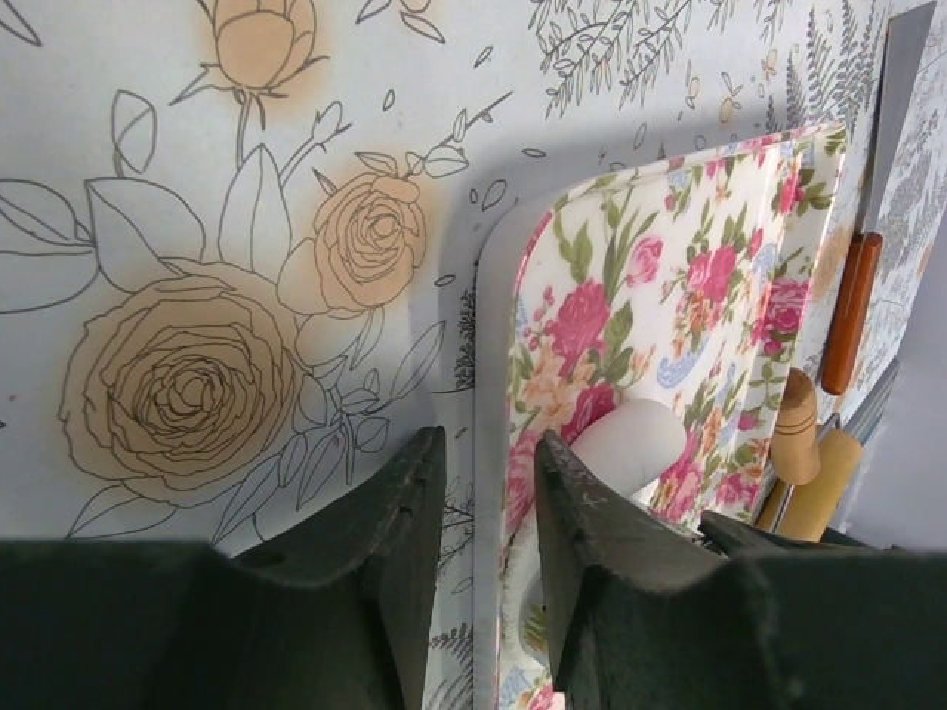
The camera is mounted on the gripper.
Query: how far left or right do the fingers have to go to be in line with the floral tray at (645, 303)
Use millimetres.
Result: right 51 millimetres
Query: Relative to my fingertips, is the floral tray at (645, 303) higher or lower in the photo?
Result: higher
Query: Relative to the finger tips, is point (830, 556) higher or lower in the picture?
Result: lower
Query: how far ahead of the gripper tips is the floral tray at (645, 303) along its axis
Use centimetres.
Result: 6.5 centimetres
